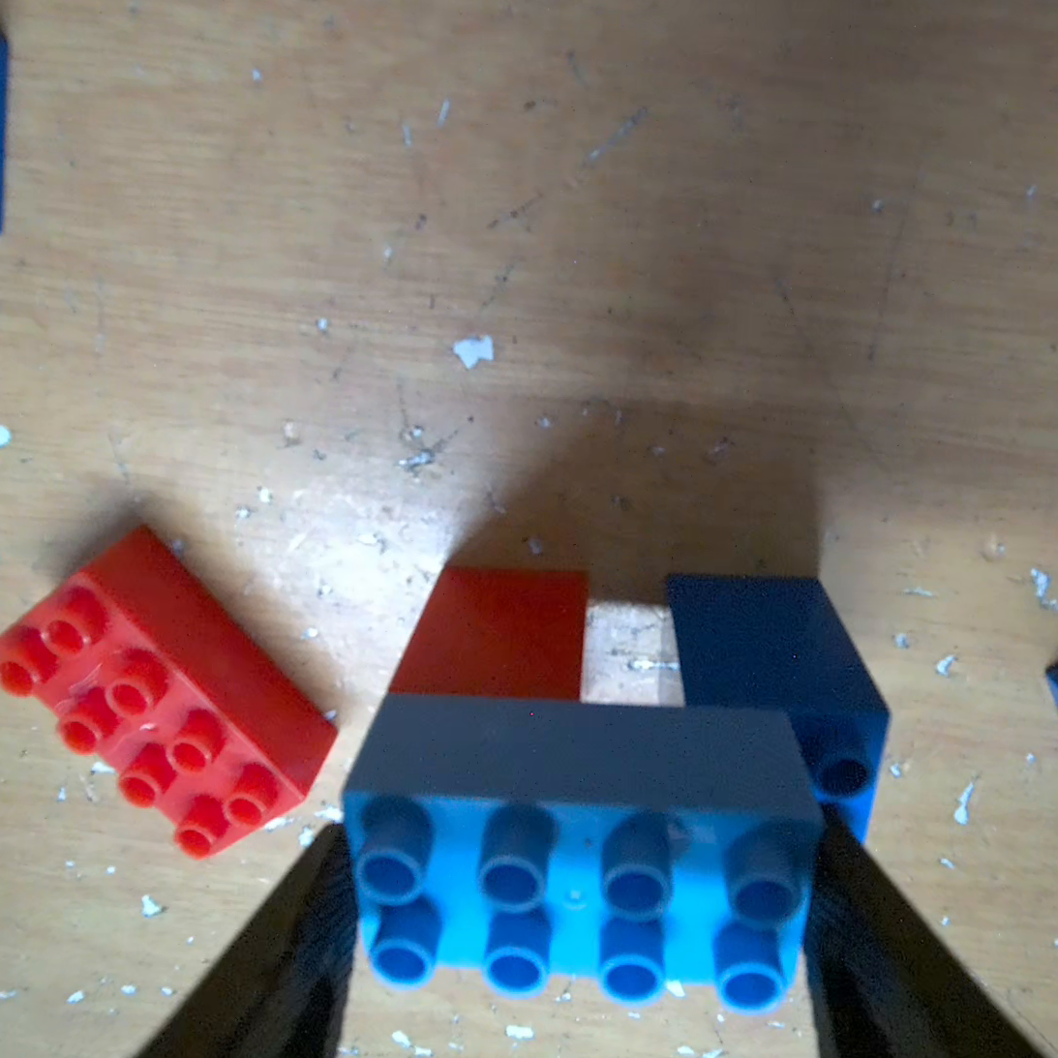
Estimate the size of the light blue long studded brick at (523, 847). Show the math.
True span ≈ 5.5 cm
Endpoints: (349, 838), (813, 864)
Span in the image = √((813 - 349)² + (864 - 838)²) = 465 px
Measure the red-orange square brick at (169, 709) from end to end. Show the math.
True span ≈ 6.0 cm
Endpoints: (58, 588), (270, 818)
Span in the image = √((270 - 58)² + (818 - 588)²) = 313 px
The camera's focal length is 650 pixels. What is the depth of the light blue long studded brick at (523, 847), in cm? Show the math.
Depth = focal length × true span / span in the image = 650 × 5.5 / 465 = 7.7 cm
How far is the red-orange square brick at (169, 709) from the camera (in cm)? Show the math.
Depth = focal length × true span / span in the image = 650 × 6.0 / 313 = 12.5 cm
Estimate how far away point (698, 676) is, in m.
0.107
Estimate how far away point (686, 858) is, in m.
0.078
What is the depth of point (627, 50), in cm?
10.4
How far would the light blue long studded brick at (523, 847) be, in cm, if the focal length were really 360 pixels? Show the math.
Depth = focal length × true span / span in the image = 360 × 5.5 / 465 = 4.3 cm
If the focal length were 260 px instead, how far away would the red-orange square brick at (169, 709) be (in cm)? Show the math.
Depth = focal length × true span / span in the image = 260 × 6.0 / 313 = 5.0 cm
